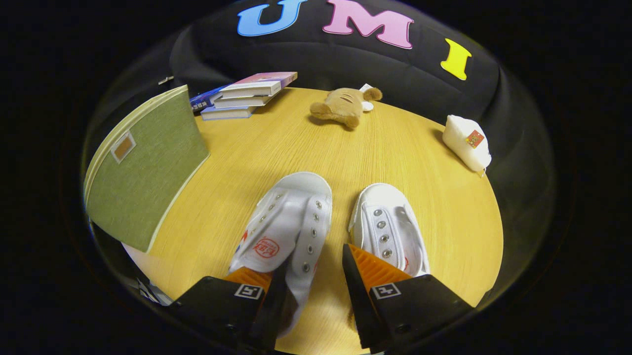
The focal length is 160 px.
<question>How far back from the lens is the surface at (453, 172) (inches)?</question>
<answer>About 11.8 in.</answer>
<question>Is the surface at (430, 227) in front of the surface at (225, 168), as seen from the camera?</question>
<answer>yep</answer>
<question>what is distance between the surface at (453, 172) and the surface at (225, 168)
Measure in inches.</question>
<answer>19.6 in</answer>
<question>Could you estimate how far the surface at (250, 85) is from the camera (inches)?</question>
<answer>Close to 11.8 in.</answer>
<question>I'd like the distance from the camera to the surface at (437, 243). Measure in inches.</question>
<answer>That's 7.5 in.</answer>
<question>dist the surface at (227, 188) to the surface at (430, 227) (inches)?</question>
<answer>Roughly 13.1 in.</answer>
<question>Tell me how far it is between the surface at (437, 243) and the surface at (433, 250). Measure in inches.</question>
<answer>0.7 in or so.</answer>
